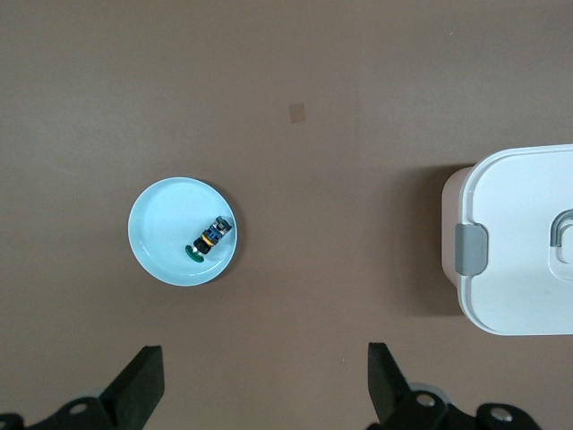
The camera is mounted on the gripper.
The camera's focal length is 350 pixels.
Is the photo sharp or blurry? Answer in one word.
Sharp

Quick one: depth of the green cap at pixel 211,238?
Somewhere near 55.6cm.

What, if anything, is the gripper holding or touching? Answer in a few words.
Nothing at all

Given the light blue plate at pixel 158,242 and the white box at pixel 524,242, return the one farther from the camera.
The light blue plate, it's more distant.

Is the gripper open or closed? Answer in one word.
Open

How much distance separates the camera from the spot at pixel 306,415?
Estimated at 63.4cm.

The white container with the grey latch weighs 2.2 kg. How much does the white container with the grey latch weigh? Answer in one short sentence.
It weighs 2.2 kg.

